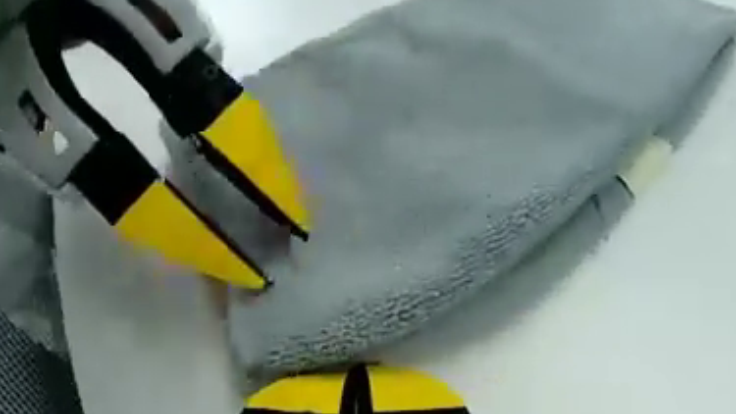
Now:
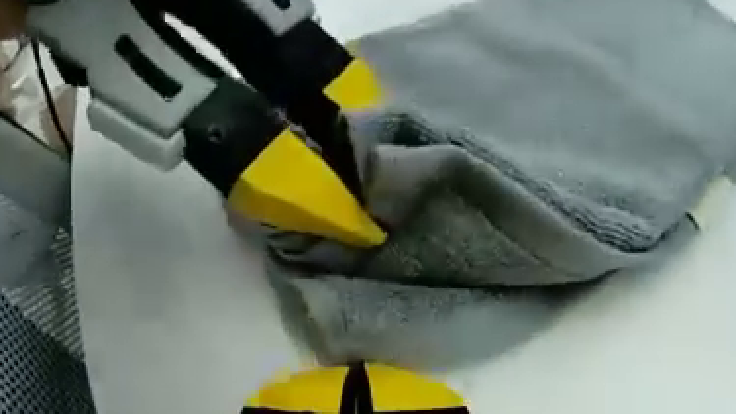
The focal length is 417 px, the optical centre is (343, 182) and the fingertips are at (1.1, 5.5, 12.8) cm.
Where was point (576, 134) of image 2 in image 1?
[499, 116]
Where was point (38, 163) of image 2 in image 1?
[30, 189]
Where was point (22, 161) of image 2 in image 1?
[14, 188]
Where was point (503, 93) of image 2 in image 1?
[429, 84]
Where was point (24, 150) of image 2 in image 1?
[15, 177]
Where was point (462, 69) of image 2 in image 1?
[390, 66]
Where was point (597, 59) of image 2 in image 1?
[523, 40]
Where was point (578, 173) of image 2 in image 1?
[497, 155]
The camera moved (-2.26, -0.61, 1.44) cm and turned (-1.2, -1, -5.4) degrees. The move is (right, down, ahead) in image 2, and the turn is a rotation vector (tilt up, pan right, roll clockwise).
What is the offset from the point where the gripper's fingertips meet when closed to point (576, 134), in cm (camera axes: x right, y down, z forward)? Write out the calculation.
Same point in image 1: (499, 116)
Lens distortion: too large to triangulate
Estimated depth ≈ 15.2 cm
Right of the camera ≈ 9.6 cm
Down from the camera ≈ -2.0 cm
Offset = (right, down, depth) - fingertips = (9.6, -2.0, 15.2) - (1.1, 5.5, 12.8) = (8.5, -7.5, 2.4) cm
Between the fingers? no
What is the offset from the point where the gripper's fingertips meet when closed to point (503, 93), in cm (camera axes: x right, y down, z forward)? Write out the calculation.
Same point in image 1: (429, 84)
Lens distortion: too large to triangulate
Estimated depth ≈ 17.9 cm
Right of the camera ≈ 7.4 cm
Down from the camera ≈ -4.1 cm
Offset = (right, down, depth) - fingertips = (7.4, -4.1, 17.9) - (1.1, 5.5, 12.8) = (6.3, -9.6, 5.1) cm
Between the fingers? no
